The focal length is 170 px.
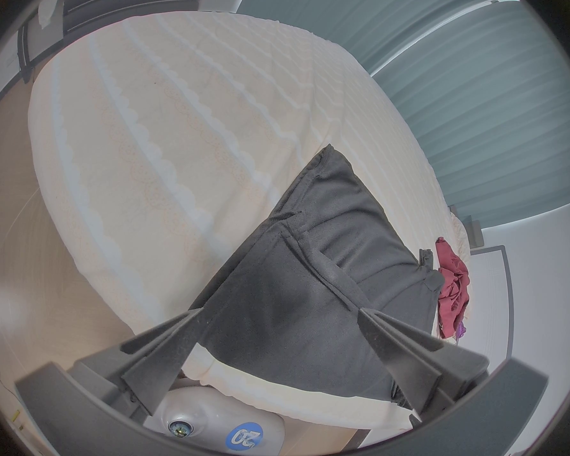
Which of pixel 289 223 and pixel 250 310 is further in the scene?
pixel 289 223

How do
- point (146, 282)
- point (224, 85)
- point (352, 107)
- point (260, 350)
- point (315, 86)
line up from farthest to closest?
point (352, 107), point (315, 86), point (224, 85), point (260, 350), point (146, 282)

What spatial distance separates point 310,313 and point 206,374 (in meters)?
0.12

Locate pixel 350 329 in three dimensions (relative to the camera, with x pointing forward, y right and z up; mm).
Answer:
(186, 86, -131)

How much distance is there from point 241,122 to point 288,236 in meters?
0.15

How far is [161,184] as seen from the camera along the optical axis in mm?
123

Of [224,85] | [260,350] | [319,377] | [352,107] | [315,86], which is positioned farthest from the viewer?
[352,107]

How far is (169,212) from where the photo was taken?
122 millimetres

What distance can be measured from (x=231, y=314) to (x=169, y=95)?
247 millimetres

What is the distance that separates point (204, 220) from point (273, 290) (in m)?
0.09

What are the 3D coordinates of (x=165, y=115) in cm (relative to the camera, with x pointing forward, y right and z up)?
(13.3, -12.9, 12.4)

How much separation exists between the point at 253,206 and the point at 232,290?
83 mm

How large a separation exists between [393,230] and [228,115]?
1.129 feet

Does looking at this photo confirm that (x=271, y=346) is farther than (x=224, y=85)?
No

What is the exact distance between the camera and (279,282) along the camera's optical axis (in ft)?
0.49

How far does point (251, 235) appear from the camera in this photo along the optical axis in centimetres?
15.4

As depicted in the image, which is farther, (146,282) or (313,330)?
(313,330)

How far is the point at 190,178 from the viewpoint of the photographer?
13.8 cm

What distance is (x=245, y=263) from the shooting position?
0.454ft

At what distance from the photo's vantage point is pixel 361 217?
244 millimetres

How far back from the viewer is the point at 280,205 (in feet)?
0.58

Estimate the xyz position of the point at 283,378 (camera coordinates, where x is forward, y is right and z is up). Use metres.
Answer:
(0.130, -0.001, -0.151)

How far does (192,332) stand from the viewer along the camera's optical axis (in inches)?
2.94
